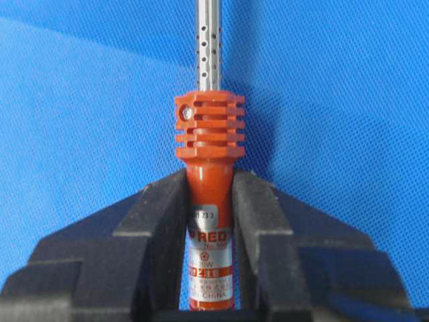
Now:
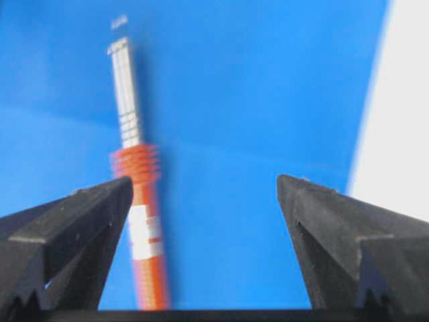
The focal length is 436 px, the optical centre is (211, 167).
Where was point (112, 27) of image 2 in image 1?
out of view
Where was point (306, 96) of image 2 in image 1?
out of view
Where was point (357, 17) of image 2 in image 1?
out of view
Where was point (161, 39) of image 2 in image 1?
out of view
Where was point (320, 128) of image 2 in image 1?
out of view
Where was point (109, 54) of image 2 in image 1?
out of view
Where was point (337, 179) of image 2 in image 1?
out of view
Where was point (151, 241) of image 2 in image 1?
hidden
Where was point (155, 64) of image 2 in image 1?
out of view
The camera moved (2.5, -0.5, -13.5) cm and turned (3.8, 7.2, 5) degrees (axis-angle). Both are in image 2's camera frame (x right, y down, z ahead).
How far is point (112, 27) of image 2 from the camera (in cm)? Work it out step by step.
Same point in image 1: out of view, so can't triangulate
Estimated depth ≈ 30.6 cm
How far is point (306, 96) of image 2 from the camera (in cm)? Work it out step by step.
Same point in image 1: out of view, so can't triangulate
Estimated depth ≈ 30.2 cm
